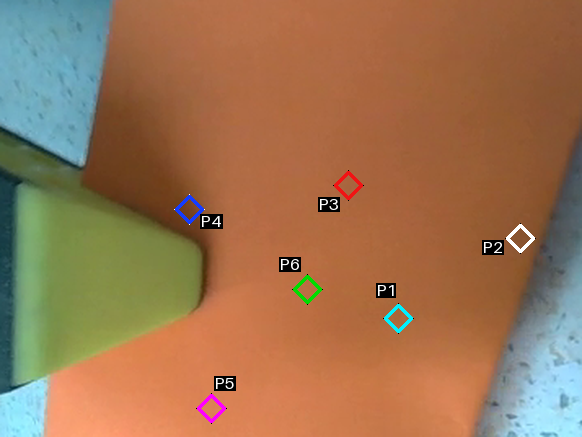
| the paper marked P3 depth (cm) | 13 |
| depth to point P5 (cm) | 14 |
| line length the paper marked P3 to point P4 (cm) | 3 |
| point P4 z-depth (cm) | 13 |
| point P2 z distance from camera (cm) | 12 |
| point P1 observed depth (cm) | 13 |
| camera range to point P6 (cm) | 13 |
